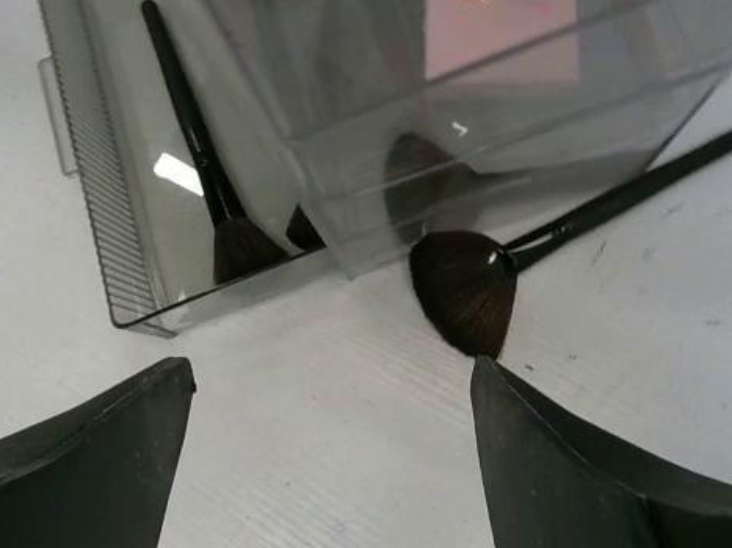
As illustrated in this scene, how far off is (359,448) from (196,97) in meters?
0.22

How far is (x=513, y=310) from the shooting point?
12.37 inches

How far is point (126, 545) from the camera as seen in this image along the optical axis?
4.19 inches

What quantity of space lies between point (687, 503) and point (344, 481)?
0.26 meters

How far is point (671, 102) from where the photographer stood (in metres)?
0.24

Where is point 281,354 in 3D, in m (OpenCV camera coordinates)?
(-0.045, 0.043, 0.322)

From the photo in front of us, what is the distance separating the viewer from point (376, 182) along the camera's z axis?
0.23m

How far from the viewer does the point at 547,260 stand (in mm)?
318

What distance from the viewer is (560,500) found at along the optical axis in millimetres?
87

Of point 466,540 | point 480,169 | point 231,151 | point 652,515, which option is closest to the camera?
point 652,515

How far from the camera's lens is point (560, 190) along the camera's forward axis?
30.0 centimetres

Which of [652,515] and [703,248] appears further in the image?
[703,248]

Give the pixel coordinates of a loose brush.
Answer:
(466, 290)

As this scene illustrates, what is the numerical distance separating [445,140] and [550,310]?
0.445 ft

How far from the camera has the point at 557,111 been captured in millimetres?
217

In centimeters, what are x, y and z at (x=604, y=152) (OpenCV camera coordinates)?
(10.3, -5.3, 27.0)

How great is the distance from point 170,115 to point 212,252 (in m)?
0.09

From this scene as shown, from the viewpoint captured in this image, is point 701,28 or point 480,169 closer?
point 701,28
